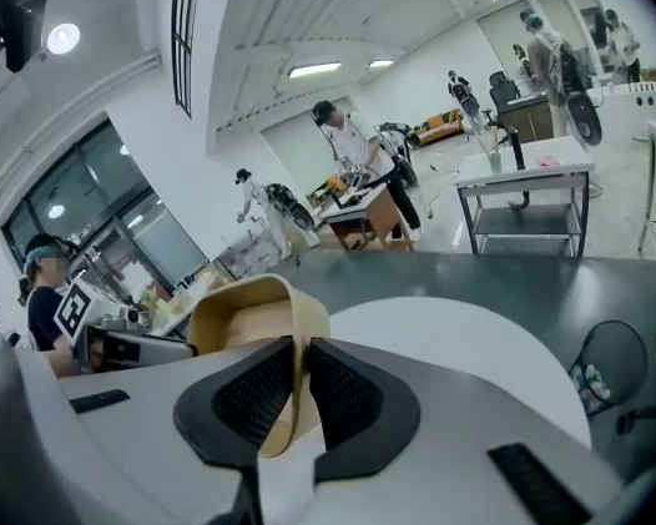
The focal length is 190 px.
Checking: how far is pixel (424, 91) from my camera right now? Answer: I'd estimate 145 in.
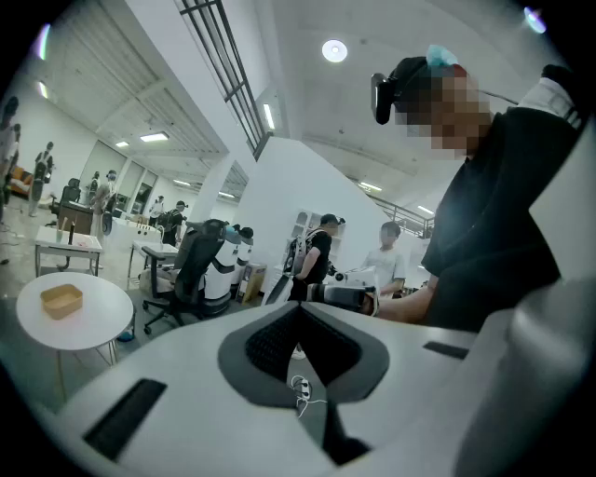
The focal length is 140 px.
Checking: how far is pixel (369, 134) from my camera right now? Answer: I'd estimate 155 in.
